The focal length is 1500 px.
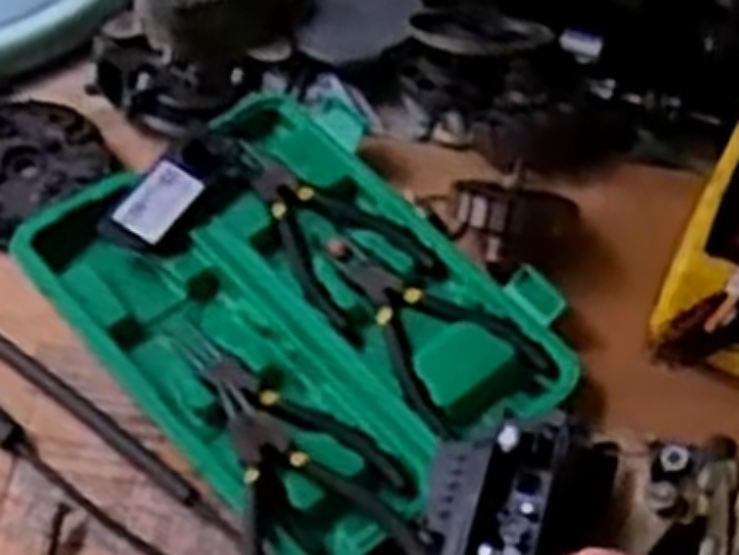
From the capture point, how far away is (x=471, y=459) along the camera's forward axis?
0.80 meters

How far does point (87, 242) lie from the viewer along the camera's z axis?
94.1 centimetres

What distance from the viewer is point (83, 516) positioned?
2.794ft

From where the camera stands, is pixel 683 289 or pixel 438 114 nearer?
pixel 683 289

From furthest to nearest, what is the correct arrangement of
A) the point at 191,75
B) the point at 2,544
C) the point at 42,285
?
the point at 191,75
the point at 42,285
the point at 2,544

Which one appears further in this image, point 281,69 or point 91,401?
point 281,69

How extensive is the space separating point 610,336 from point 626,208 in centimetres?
11.5

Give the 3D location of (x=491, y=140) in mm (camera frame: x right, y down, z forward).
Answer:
(81, -92, 999)

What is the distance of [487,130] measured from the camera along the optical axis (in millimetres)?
1005

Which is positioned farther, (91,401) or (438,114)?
(438,114)

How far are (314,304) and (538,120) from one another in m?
0.20

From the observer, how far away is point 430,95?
103.5cm

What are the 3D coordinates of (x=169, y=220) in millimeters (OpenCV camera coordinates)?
(-123, -35, 939)

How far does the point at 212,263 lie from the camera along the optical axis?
37.04 inches

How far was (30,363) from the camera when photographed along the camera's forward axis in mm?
911

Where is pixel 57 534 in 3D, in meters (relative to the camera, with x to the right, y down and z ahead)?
(-0.171, 0.142, 0.842)

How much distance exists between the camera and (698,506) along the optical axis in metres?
0.82

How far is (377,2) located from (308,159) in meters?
0.17

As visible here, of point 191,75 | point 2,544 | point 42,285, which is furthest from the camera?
point 191,75

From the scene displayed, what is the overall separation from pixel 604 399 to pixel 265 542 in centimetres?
22.0

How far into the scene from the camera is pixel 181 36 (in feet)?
3.42

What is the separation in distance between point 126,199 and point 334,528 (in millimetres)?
259

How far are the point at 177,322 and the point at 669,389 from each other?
29.8cm
